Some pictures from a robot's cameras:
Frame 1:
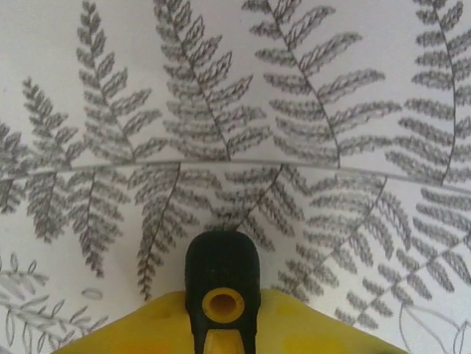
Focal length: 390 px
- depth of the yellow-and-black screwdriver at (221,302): 8.1 cm.
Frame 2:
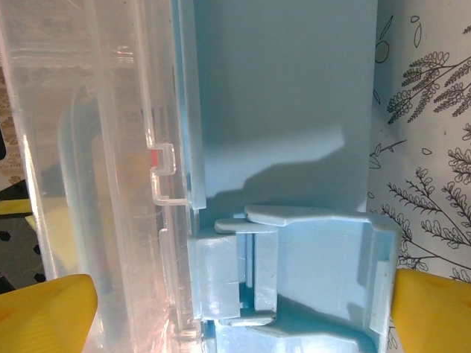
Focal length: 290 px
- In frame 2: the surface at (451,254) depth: 10.3 cm.
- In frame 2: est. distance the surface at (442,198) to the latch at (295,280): 6.4 cm.
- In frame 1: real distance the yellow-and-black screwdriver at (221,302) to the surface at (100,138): 4.4 cm.
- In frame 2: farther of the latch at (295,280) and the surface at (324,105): The surface at (324,105).
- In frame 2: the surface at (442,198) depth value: 10.5 cm.
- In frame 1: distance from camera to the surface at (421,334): 10.1 cm.
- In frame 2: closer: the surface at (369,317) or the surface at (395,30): The surface at (369,317).
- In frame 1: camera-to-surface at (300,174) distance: 9.0 cm.
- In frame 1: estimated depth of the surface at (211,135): 8.6 cm.
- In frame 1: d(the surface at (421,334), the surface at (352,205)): 4.1 cm.
